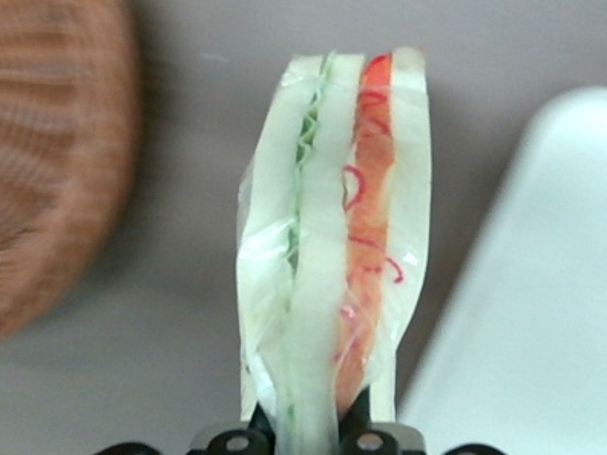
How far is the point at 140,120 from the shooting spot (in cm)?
30.8

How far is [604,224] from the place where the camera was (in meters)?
0.284

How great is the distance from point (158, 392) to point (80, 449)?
0.224 feet

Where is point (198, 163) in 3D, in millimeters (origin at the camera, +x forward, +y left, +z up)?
(310, 53, 33)

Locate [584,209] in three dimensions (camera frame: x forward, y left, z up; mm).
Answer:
(283, -140, 9)

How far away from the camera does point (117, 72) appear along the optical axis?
25.2 cm

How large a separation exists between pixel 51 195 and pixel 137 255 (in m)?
0.052

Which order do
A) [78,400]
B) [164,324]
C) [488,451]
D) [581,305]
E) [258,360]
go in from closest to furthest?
[488,451], [258,360], [581,305], [164,324], [78,400]

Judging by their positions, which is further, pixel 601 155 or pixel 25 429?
pixel 25 429

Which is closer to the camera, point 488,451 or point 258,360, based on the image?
point 488,451

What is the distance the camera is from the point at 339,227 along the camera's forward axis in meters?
0.139

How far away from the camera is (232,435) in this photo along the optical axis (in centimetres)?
12.3

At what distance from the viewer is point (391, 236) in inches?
5.56

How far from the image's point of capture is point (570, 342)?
307 millimetres

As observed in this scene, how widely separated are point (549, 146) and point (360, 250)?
0.593ft

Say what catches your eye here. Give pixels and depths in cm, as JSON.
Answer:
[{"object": "sandwich", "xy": [339, 274], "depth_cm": 13.3}]

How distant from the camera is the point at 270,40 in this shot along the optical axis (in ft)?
0.936

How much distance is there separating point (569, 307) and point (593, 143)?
3.45 inches
